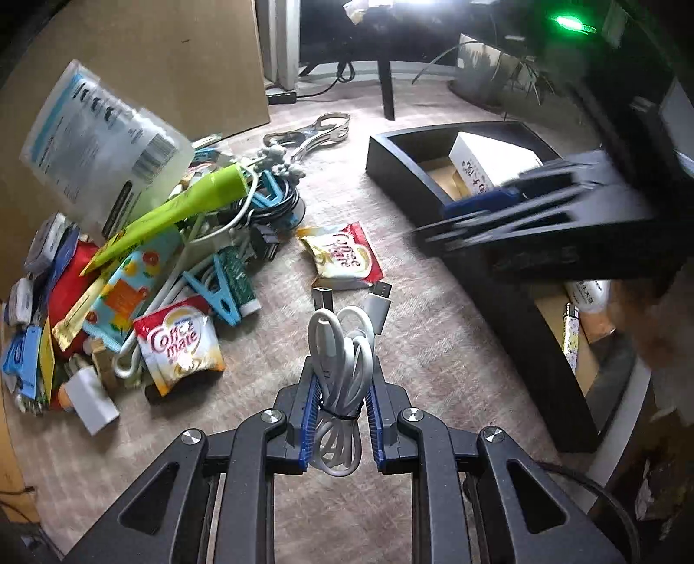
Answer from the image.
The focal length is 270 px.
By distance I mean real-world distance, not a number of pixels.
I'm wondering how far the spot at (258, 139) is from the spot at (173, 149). around 13.9 cm
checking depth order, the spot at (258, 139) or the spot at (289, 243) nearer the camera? the spot at (289, 243)
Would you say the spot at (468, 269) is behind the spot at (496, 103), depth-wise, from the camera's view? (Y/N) N
